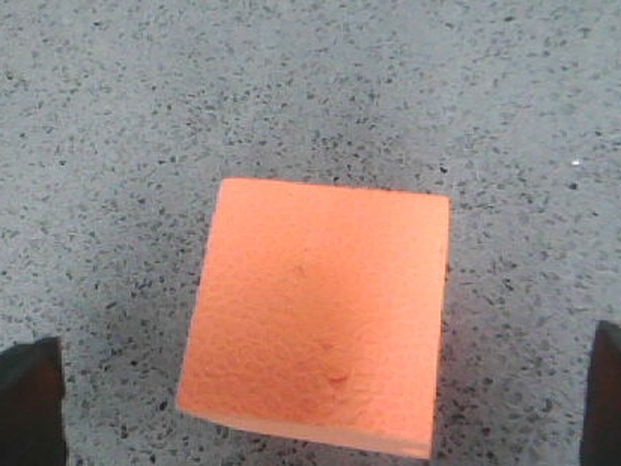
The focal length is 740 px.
<question>Find the distance between point (59, 194) and the camera. A rough figure will do.</question>
<answer>about 271 millimetres</answer>
<question>Distance, point (569, 3) to point (148, 257)? A rough figure will do.</question>
<answer>about 174 millimetres</answer>
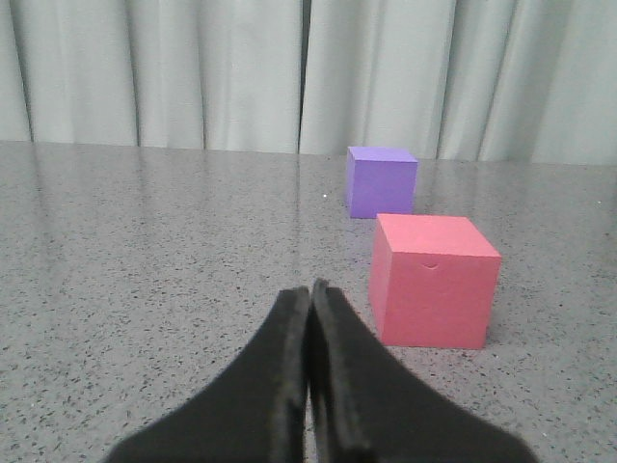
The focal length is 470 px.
<question>Find the distance between point (473, 359) and the camera. A rough figure will do.</question>
<answer>about 267 millimetres</answer>
<question>Distance, point (51, 405) to point (455, 88)? A rough figure will do.</question>
<answer>about 650 millimetres</answer>
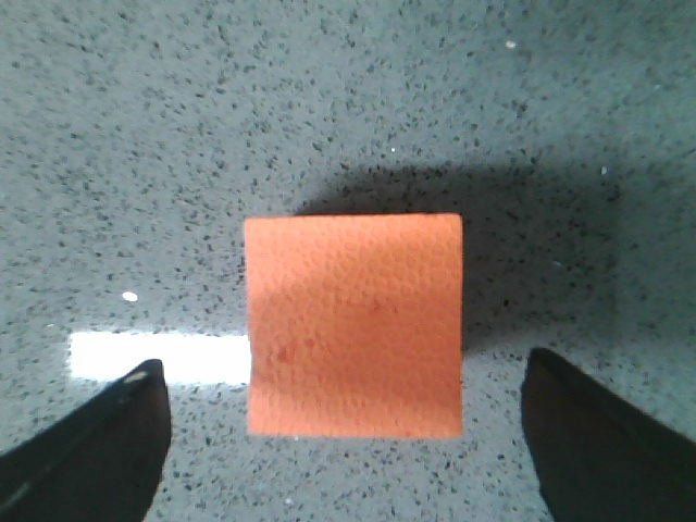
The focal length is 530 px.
<question>Find the distance between point (84, 160) and the camera. A rough figure will do.</question>
<answer>about 217 millimetres</answer>
<question>Distance, point (365, 327) to point (232, 250)? A rough figure will do.</question>
<answer>about 87 millimetres</answer>
